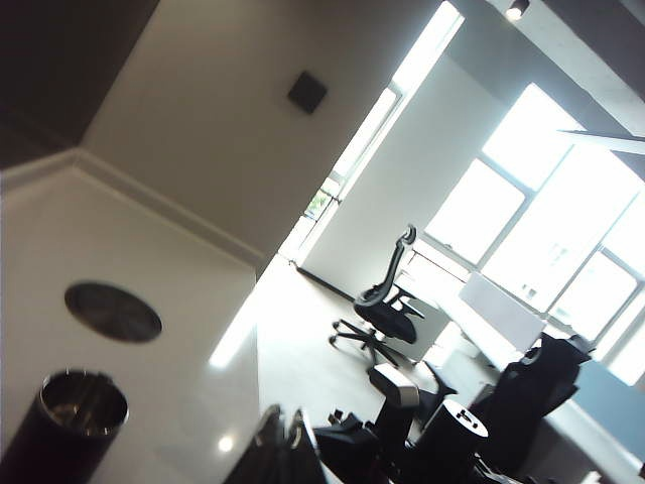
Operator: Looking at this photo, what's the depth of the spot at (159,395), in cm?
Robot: 67.7 centimeters
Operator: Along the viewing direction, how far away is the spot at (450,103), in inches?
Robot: 155.0 inches
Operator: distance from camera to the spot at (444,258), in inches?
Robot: 172.5 inches
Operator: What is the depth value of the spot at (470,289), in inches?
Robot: 151.5 inches
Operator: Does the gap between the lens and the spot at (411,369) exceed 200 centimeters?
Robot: yes
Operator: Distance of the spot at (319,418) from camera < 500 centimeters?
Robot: yes
